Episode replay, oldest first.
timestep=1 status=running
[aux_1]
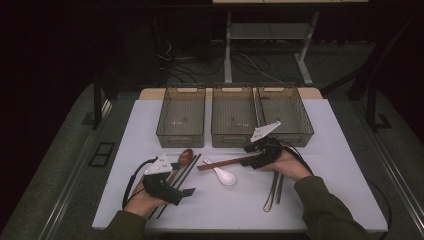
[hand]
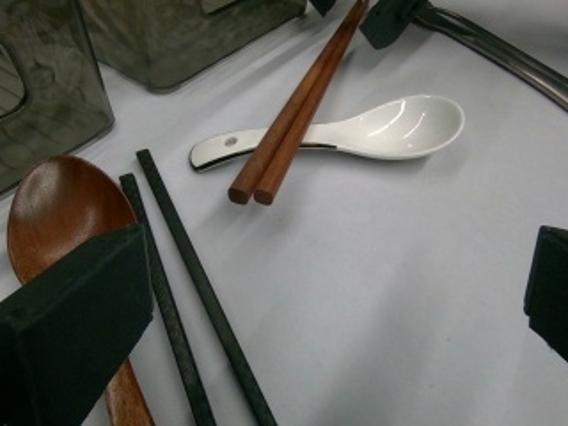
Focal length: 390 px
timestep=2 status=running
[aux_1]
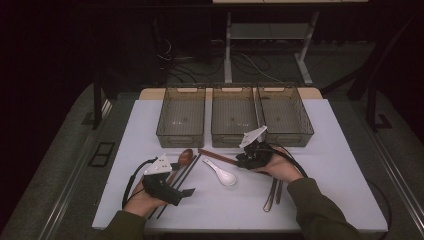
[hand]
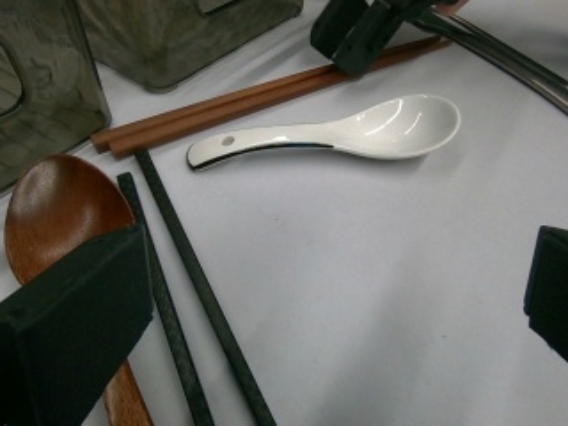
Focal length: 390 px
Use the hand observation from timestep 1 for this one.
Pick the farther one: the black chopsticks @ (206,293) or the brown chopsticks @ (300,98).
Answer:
the brown chopsticks
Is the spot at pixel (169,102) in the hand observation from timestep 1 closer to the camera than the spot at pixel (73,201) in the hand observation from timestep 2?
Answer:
no
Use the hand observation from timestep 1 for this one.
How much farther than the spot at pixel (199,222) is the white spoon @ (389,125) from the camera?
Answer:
3.6 cm
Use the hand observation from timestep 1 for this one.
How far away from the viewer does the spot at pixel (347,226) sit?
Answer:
16.9 cm
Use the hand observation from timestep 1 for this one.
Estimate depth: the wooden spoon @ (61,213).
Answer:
14.6 cm
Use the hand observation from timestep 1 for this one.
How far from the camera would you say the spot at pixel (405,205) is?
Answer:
17.9 cm
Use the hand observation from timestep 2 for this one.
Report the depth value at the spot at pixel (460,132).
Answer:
22.0 cm
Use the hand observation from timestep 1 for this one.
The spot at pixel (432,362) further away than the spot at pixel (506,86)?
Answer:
no
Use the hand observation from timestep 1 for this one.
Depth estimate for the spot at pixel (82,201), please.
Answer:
14.9 cm
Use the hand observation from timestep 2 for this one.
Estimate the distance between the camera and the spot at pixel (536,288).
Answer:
7.7 cm
